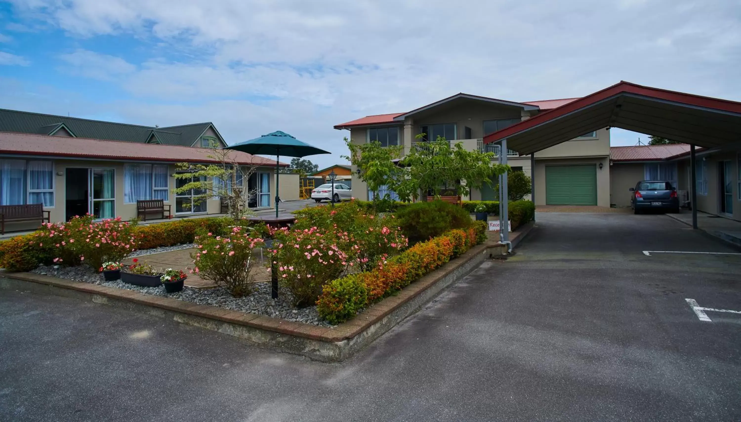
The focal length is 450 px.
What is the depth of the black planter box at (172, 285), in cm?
603.1
